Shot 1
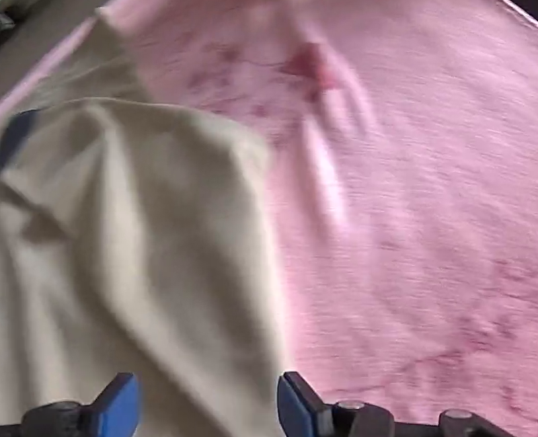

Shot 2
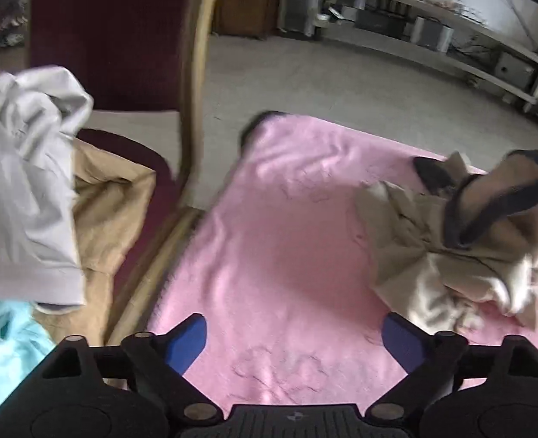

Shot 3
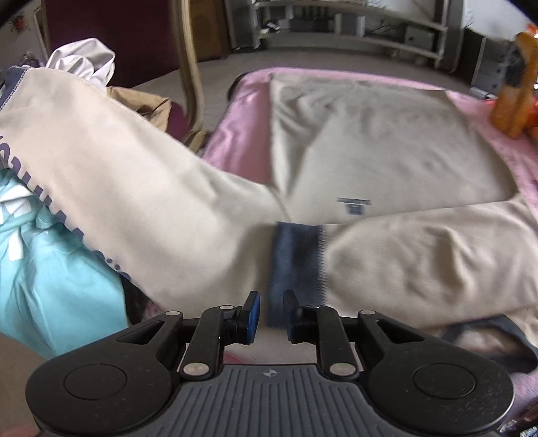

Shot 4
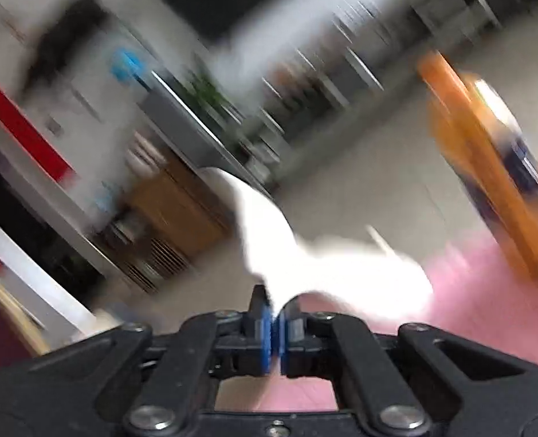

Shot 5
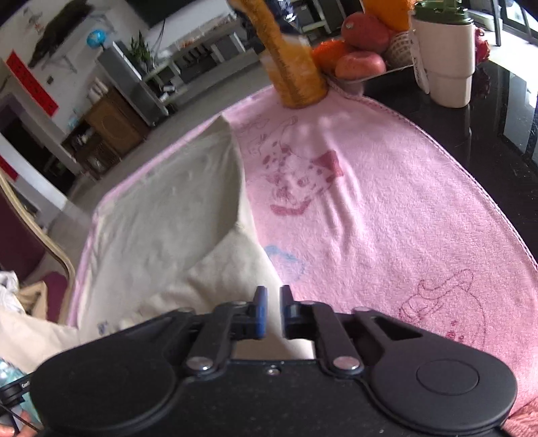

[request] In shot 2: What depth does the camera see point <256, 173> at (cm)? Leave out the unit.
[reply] 41.6
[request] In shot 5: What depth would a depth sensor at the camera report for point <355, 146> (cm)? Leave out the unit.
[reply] 28.2
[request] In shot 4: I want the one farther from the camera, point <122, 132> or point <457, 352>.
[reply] point <122, 132>
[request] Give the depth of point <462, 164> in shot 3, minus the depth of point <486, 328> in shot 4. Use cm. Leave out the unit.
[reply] -19.2
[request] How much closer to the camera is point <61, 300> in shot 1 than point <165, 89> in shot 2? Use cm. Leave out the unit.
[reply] 6.0
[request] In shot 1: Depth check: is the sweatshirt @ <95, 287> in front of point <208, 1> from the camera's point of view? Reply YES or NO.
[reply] YES
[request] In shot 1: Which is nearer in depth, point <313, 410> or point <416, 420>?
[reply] point <313, 410>
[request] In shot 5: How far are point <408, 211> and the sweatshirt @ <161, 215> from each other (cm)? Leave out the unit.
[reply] 35.5
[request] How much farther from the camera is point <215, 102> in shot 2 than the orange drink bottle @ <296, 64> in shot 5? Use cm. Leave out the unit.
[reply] 99.0
